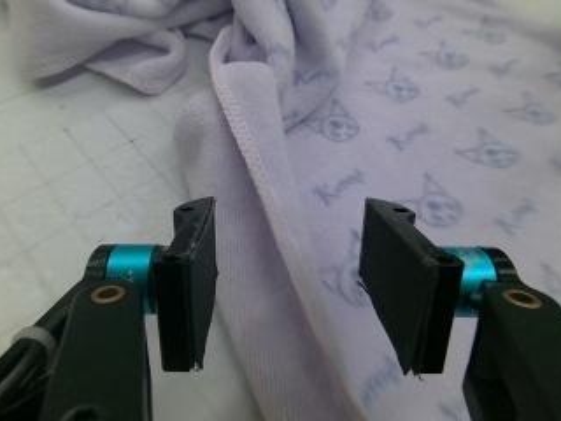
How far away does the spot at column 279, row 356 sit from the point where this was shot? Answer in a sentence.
Measured from the camera, the spot at column 279, row 356 is 0.117 metres away.
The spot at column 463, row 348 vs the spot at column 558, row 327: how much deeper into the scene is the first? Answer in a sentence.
From the viewpoint, the spot at column 463, row 348 is farther than the spot at column 558, row 327 by approximately 0.071 metres.
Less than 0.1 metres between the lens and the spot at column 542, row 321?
yep
